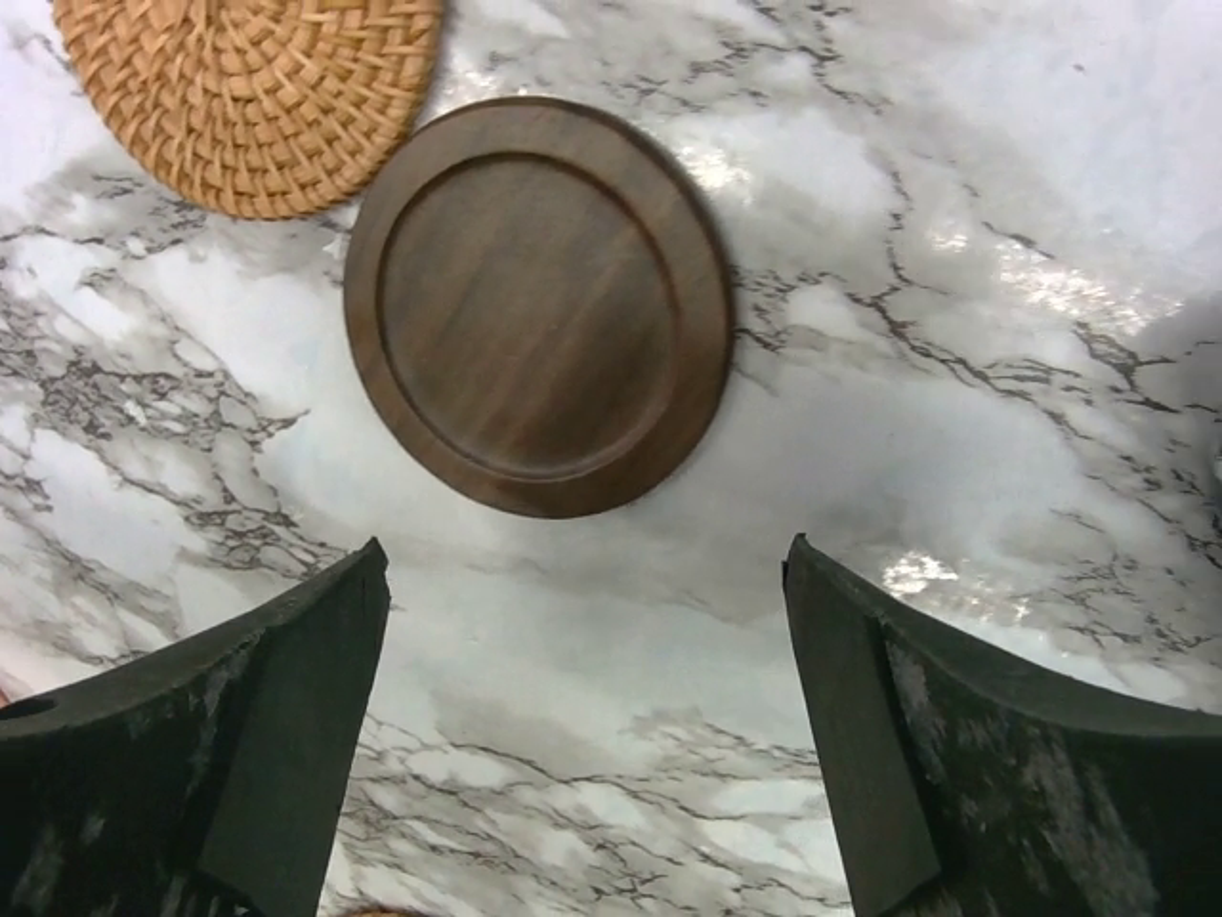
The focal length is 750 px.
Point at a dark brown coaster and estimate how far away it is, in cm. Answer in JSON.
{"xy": [537, 277], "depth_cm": 15.8}
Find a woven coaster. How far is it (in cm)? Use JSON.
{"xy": [264, 106], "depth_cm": 16.2}
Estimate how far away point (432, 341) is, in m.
0.169
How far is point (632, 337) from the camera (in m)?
0.156
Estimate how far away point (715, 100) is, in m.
0.141
